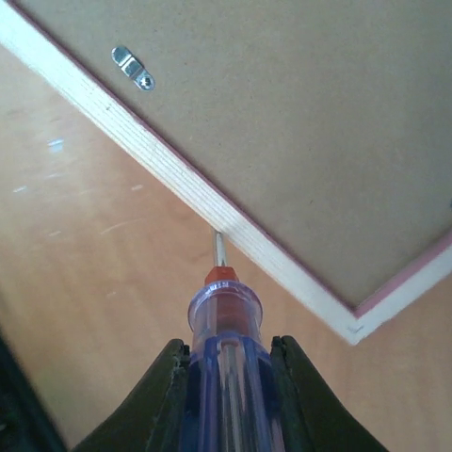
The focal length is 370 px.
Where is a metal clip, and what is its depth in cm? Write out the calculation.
Location: (131, 66)
Opposite edges: (114, 48), (151, 89)
Span in the image = √((151 − 114)² + (89 − 48)²) = 55 px
True span ≈ 2.5 cm
Distance from the camera = focal length × true span ÷ span in the image = 370 × 2.5 ÷ 55 = 16.8 cm
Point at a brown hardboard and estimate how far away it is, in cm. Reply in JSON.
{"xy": [342, 118], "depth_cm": 19.4}
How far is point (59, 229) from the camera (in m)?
0.209
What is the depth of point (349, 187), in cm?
20.9
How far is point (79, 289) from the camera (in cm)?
22.5
